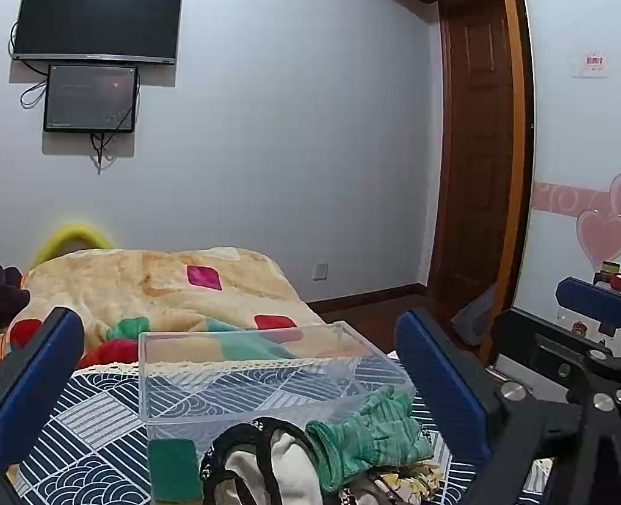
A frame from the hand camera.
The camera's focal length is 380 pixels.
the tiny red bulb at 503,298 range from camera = can't see any tiny red bulb
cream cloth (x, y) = 301,487
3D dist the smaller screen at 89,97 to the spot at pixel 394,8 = 188.1 centimeters
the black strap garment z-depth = 22.7 centimeters
